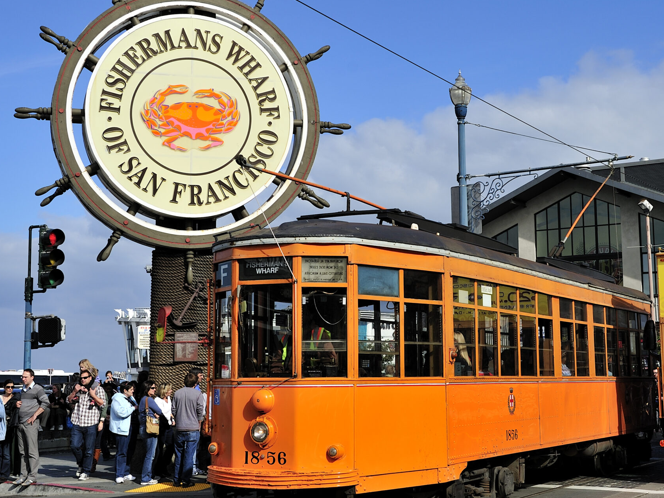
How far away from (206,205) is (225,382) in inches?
289

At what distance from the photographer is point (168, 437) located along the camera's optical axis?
1573cm

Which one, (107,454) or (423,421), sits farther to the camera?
(107,454)

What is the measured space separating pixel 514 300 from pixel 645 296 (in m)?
6.65

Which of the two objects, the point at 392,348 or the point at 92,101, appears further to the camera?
the point at 92,101

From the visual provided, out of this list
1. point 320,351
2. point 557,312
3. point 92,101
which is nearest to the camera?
point 320,351

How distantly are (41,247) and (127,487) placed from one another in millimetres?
3777

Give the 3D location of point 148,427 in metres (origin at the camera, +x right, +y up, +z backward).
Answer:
(-2.73, -2.65, -14.87)

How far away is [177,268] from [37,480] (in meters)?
4.01

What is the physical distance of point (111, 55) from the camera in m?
16.5

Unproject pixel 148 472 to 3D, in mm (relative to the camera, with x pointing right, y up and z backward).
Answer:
(-2766, -3373, -15090)

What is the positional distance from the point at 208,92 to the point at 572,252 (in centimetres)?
2334

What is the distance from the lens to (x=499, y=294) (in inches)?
450

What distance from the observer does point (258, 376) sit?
31.9 feet

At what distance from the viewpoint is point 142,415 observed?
15194 millimetres

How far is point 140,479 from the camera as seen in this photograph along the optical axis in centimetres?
1538

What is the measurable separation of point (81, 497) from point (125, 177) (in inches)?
209

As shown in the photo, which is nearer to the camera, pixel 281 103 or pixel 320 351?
pixel 320 351

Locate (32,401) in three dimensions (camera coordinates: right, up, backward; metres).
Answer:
(-4.44, -2.26, -14.89)

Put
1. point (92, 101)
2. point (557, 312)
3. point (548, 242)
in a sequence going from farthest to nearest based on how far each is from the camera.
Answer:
1. point (548, 242)
2. point (92, 101)
3. point (557, 312)

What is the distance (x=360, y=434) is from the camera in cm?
951

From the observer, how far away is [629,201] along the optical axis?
117 feet

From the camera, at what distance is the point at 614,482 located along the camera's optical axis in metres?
14.2
